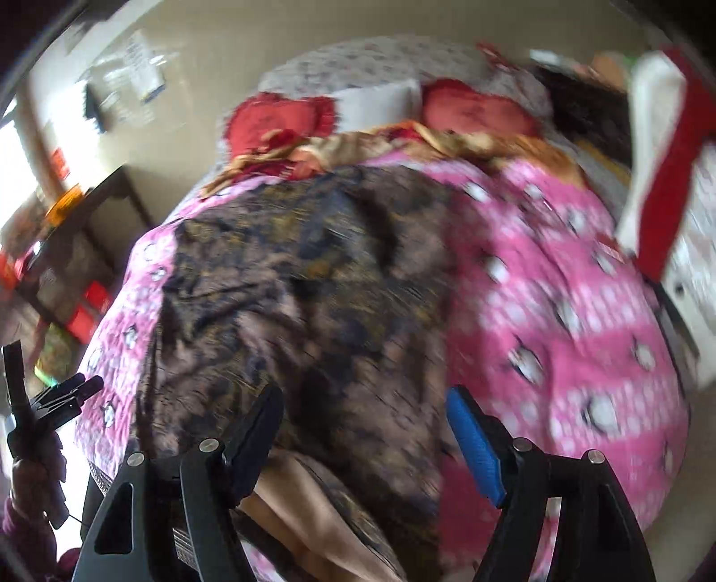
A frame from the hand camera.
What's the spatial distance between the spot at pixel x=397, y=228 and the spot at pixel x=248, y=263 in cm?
20.9 cm
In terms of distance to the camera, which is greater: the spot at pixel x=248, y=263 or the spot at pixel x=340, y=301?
the spot at pixel x=248, y=263
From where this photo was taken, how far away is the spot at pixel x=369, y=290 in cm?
30.1 cm
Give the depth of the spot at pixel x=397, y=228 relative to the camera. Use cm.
32.7 cm
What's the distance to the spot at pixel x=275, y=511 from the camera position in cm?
16.3 cm
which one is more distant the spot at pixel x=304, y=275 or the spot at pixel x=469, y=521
the spot at pixel x=304, y=275
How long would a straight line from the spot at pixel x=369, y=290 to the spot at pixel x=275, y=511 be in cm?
23.5 cm
